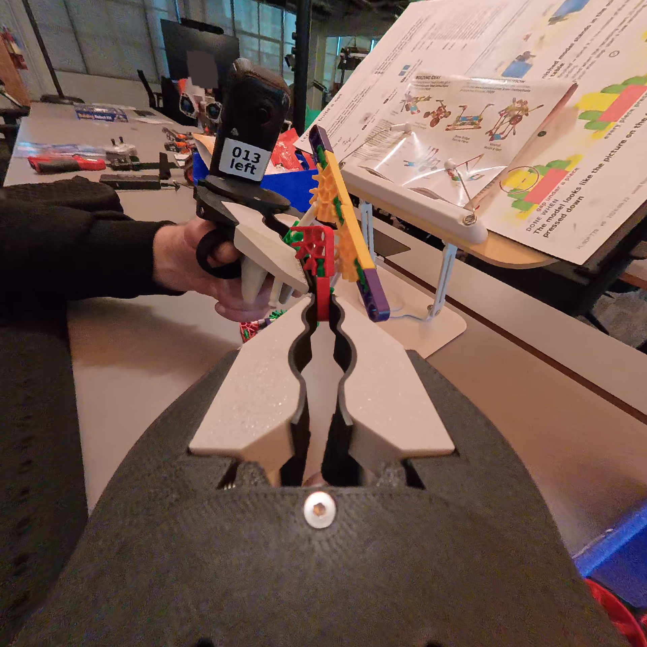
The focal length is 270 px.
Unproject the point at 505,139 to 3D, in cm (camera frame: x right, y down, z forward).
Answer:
(17.6, -17.8, 26.2)

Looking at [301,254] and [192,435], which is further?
[301,254]

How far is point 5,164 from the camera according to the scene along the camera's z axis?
4.660ft

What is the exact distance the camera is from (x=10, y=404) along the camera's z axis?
0.225 metres

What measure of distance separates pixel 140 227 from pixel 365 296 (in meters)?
0.294

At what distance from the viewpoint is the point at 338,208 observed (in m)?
0.136

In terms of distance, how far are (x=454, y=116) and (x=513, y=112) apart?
0.062 meters

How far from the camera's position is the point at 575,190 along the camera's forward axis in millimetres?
224

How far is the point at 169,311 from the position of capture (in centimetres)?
36.4

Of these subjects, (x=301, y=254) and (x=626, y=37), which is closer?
(x=301, y=254)

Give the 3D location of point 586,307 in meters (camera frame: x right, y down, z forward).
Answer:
(1.112, -0.069, 1.150)

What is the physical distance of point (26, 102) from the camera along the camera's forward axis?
319.8cm

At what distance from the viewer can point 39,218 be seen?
0.287m

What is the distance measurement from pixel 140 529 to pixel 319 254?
11.4cm

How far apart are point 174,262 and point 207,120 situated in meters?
0.686

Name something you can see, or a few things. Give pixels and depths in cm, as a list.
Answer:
- white stand [455,168]: 27.0 cm

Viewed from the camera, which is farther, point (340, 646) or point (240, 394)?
point (240, 394)

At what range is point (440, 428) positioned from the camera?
0.225ft
